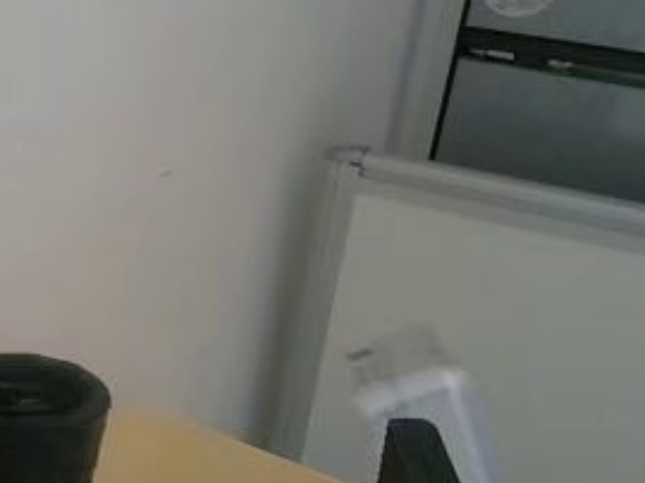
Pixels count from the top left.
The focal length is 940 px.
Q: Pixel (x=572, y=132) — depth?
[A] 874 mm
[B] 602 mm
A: [A]
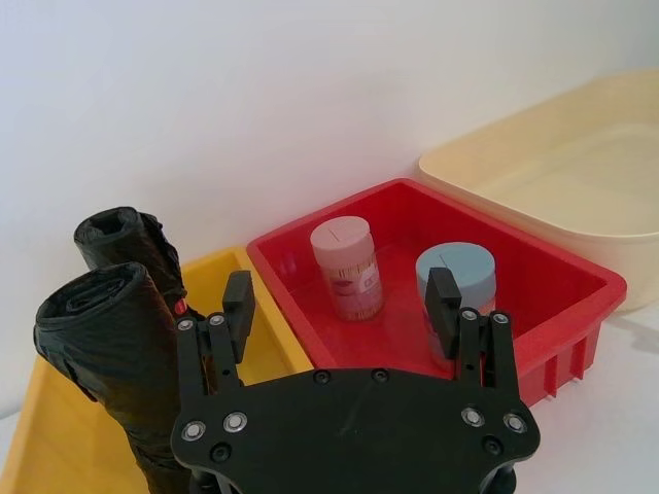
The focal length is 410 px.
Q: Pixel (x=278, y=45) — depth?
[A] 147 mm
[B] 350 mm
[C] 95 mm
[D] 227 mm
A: [B]
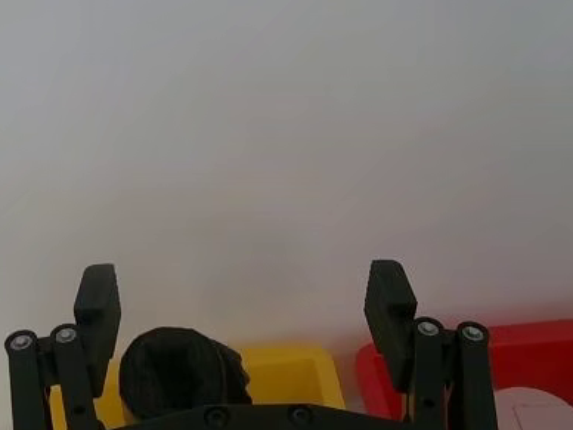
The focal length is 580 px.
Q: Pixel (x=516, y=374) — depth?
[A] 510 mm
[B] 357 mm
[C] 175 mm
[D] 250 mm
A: [B]
